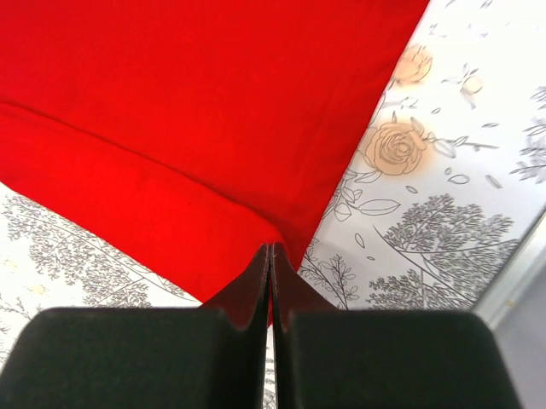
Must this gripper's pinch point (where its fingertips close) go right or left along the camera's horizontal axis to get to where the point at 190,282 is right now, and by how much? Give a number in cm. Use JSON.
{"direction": "left", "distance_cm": 5.1}

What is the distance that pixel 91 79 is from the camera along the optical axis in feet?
0.675

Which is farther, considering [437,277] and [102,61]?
[102,61]

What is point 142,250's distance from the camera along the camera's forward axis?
21.5 centimetres

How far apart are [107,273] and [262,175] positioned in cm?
13.1

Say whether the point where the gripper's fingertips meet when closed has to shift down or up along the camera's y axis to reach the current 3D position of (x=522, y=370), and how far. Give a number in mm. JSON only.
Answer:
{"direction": "down", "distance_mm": 63}

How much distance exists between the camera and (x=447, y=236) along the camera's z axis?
0.168 m

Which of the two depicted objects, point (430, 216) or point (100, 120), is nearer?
point (430, 216)

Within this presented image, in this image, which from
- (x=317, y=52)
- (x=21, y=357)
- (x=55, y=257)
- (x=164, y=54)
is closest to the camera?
(x=21, y=357)

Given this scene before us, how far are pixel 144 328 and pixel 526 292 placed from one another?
0.629ft

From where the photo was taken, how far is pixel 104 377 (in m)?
0.030

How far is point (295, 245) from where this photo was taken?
0.188 meters

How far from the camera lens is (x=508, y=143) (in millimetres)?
154

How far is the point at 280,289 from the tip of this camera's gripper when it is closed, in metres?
0.057

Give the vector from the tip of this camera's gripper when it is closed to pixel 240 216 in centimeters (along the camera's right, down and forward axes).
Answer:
(-1.8, -1.4, 4.4)

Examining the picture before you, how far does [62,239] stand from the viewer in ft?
0.764

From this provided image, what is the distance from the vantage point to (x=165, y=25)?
0.611 ft

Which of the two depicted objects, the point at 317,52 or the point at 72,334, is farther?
the point at 317,52

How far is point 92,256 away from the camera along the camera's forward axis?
22.8 cm

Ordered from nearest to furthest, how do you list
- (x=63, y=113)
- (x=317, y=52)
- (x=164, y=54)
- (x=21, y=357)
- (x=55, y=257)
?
(x=21, y=357)
(x=317, y=52)
(x=164, y=54)
(x=63, y=113)
(x=55, y=257)

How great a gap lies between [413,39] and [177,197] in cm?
15.1

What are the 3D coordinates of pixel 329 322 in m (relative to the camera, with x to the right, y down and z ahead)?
(0.006, 0.011, 0.033)

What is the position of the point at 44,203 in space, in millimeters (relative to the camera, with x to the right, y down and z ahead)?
(-159, -4, 230)

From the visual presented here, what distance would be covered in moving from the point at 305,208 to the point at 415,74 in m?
0.085

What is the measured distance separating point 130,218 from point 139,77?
8.7 centimetres

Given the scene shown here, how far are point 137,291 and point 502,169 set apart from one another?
0.732ft

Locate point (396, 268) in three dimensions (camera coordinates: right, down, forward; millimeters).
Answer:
(65, 32, 177)
